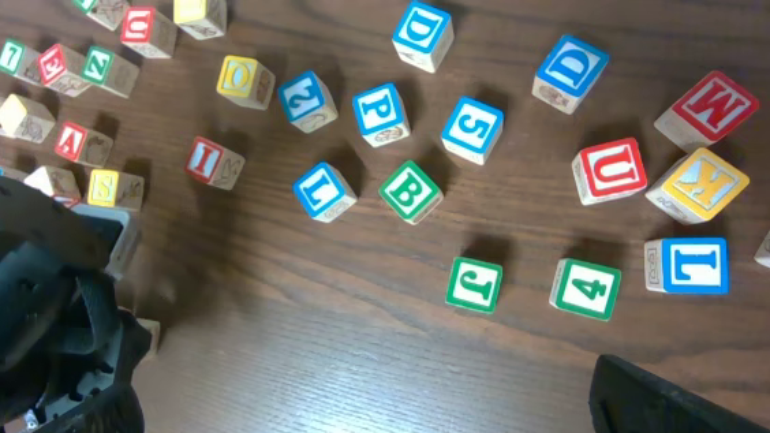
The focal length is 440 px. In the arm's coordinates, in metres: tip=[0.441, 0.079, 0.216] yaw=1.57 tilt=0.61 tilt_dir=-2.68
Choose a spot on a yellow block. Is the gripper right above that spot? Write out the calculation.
Yellow block: pixel (238, 67)
Spot straight below the gripper: (446, 328)
Offset right in the picture ≈ -0.148 m
Offset up in the picture ≈ 0.193 m
Picture right, in the arm's axes = (cos(yaw), sin(yaw)) = (cos(1.57), sin(1.57)) = (0.001, 1.000)
Picture up, in the arm's axes = (-sin(yaw), cos(yaw)) = (-1.000, 0.001)
Move = offset right × picture right + offset up × picture up = -0.148 × (0.001, 1.000) + 0.193 × (-1.000, 0.001) = (-0.193, -0.148) m
Target = tip + move = (0.441, 0.079) + (-0.193, -0.148) = (0.248, -0.069) m
Length of the move = √((-0.193)² + (-0.148)²) = 0.243 m
Lined up (within 0.02 m)? 0.243 ≥ 0.02, so no
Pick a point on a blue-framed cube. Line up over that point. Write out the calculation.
Blue-framed cube: pixel (575, 63)
Spot straight below the gripper: (446, 328)
Offset right in the picture ≈ 0.082 m
Offset up in the picture ≈ 0.161 m
Picture right, in the arm's axes = (cos(yaw), sin(yaw)) = (cos(1.57), sin(1.57)) = (0.001, 1.000)
Picture up, in the arm's axes = (-sin(yaw), cos(yaw)) = (-1.000, 0.001)
Move = offset right × picture right + offset up × picture up = 0.082 × (0.001, 1.000) + 0.161 × (-1.000, 0.001) = (-0.161, 0.082) m
Target = tip + move = (0.441, 0.079) + (-0.161, 0.082) = (0.280, 0.161) m
Length of the move = √((-0.161)² + 0.082²) = 0.181 m
Lined up before moving (within 0.02 m)? 0.181 ≥ 0.02, so no
